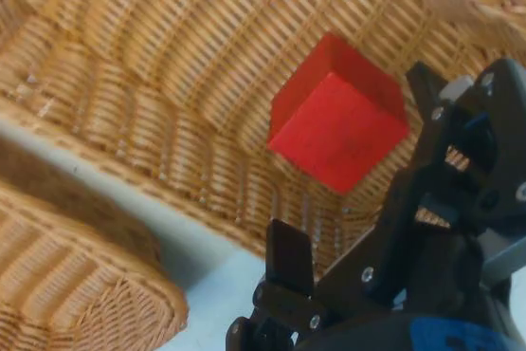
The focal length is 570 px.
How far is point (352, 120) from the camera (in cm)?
26.9
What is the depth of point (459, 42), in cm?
30.3
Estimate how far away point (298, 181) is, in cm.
36.3
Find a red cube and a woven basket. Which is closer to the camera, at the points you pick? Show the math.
Red cube: at (336, 112), depth ≈ 26.6 cm
Woven basket: at (155, 88), depth ≈ 32.0 cm
Comparison: 26.6 < 32.0
Answer: red cube
